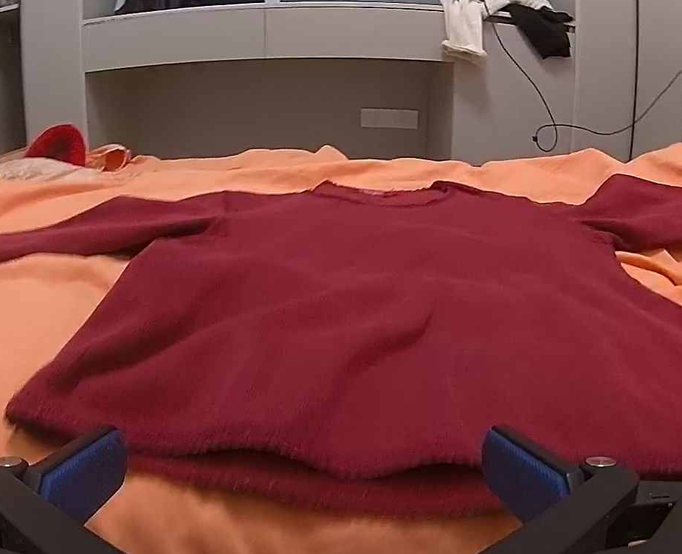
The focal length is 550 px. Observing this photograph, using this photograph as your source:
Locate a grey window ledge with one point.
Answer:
[261,25]

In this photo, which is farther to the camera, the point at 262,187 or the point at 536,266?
the point at 262,187

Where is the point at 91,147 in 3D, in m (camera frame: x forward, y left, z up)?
(1.932, 0.958, 0.511)

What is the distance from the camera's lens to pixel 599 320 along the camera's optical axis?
332 mm

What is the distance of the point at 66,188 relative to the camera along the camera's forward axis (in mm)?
654

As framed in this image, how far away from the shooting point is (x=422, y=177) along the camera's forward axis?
2.569 feet

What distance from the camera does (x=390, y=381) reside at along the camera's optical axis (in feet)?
0.846

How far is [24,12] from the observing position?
1711 mm

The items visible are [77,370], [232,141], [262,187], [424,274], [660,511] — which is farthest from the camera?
[232,141]

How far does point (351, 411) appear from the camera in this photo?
0.232 metres

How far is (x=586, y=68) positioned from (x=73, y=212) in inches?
75.14

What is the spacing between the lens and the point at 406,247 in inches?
18.32

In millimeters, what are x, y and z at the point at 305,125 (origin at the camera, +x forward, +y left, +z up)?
(2442, 158, 689)

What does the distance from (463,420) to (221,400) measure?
0.102 meters

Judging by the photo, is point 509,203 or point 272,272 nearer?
point 272,272

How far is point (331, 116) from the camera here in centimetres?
242.9

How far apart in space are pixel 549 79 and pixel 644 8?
0.549 m

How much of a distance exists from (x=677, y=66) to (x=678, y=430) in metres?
2.199
